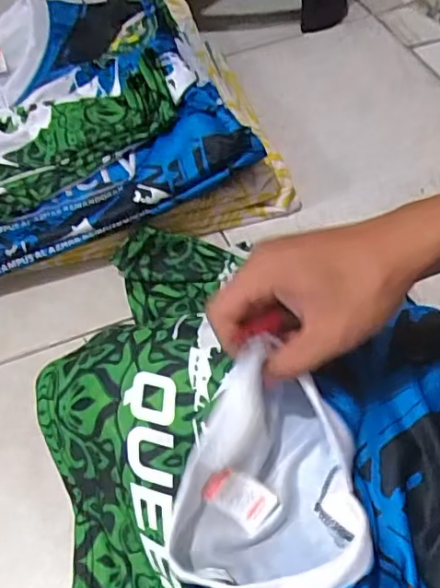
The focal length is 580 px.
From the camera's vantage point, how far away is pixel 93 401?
430mm

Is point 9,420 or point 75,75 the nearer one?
point 9,420

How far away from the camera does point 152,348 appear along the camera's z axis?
1.454ft

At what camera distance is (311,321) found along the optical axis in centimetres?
33.8

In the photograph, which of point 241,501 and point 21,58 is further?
point 21,58

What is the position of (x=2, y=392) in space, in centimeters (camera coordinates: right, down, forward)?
(-21.8, 9.9, 55.9)

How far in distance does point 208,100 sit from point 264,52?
0.31 metres

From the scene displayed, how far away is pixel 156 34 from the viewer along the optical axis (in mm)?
724

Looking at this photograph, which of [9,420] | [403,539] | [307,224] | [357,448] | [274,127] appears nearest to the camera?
[403,539]

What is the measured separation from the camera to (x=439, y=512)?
1.161ft

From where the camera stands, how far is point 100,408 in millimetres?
424

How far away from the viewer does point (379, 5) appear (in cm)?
96.7

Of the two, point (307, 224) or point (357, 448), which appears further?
point (307, 224)

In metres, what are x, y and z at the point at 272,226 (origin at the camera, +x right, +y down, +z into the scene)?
(0.060, -0.076, 0.716)

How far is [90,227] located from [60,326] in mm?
110

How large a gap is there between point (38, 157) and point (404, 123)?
1.543 feet

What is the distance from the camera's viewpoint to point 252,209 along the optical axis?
27.65 inches

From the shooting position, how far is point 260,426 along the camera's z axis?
1.192 ft

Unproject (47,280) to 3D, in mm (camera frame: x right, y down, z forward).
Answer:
(-196, -13, 654)

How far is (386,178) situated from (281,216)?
14.8cm

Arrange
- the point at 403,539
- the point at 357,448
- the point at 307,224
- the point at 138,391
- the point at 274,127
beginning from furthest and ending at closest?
the point at 274,127, the point at 307,224, the point at 138,391, the point at 357,448, the point at 403,539

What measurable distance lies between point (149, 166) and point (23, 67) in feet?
0.77

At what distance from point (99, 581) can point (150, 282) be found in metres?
0.32
